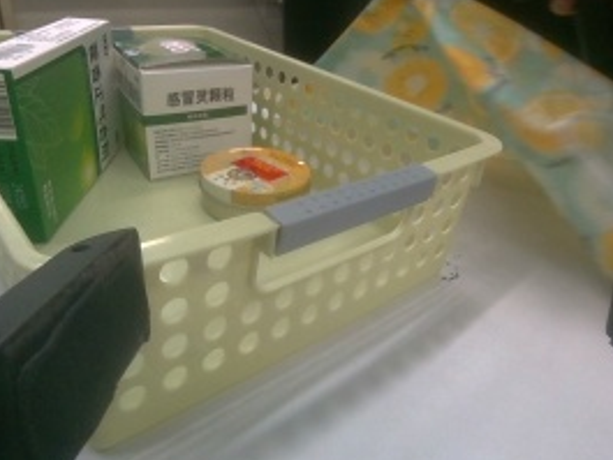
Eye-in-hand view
Point (112,181) closer than point (56,361)? Answer yes or no.
No
Range to point (230,264)? Answer in a sentence.
Its depth is about 162 mm.
how far past point (510,278) is point (142,45), depth-wise
Answer in a sentence.
It's 68 mm farther away.
Could you estimate how far point (368,273) is from the camera? Answer in a sentence.
That's 226 mm.
Depth estimate for point (371,405), please. Tell me briefly.
202 mm from the camera.
Estimate the distance that separates point (230,264) and point (142,45). Tell me briefly.
roughly 258 mm
If I drew a straight line from point (371,405) to point (56,361), how long would it be? Answer in a sentence.
I get 158 mm.
